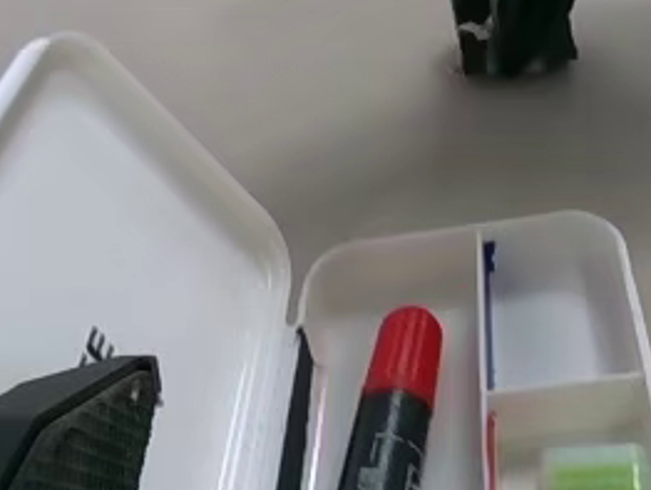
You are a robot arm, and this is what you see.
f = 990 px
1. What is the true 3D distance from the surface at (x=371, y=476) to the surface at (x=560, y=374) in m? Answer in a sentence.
The vector from the surface at (x=371, y=476) to the surface at (x=560, y=374) has a length of 0.056 meters.
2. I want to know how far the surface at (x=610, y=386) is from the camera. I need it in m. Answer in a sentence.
The z-distance from the camera to the surface at (x=610, y=386) is 0.200 meters.
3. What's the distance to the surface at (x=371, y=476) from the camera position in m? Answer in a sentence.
Relative to the camera, the surface at (x=371, y=476) sits at a depth of 0.201 meters.
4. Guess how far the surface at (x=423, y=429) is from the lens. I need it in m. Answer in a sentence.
The range from the camera to the surface at (x=423, y=429) is 0.214 meters.
